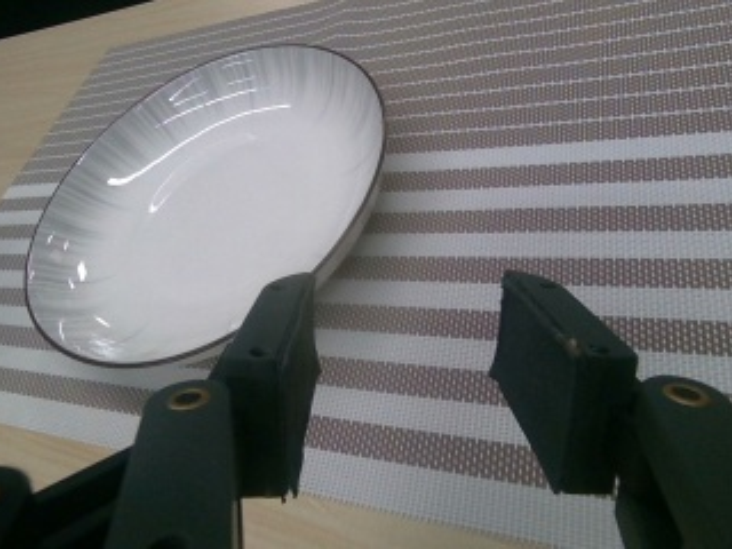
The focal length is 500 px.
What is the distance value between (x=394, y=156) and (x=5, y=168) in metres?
0.312

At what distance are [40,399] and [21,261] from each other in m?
0.107

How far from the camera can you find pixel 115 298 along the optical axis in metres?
0.239

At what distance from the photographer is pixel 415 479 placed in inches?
6.30

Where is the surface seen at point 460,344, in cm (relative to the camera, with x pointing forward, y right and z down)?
(17.9, 3.4, 2.5)

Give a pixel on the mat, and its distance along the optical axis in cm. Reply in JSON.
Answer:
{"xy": [621, 172], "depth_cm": 19.4}

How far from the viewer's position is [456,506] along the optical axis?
0.152 m

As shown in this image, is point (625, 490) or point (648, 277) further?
point (648, 277)

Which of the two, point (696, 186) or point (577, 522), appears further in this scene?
point (696, 186)

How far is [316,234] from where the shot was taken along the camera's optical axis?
22.7cm

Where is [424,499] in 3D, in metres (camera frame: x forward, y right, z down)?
(0.156, 0.018, 0.071)

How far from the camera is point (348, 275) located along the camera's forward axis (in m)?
0.212

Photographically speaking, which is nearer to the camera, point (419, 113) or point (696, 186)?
point (696, 186)

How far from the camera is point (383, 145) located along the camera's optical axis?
0.644ft

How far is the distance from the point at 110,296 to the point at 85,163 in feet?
0.267

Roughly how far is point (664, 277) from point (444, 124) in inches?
4.74

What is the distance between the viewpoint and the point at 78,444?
212mm

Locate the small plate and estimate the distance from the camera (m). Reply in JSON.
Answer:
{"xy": [204, 200], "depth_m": 0.268}

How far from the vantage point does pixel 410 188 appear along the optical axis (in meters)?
0.225
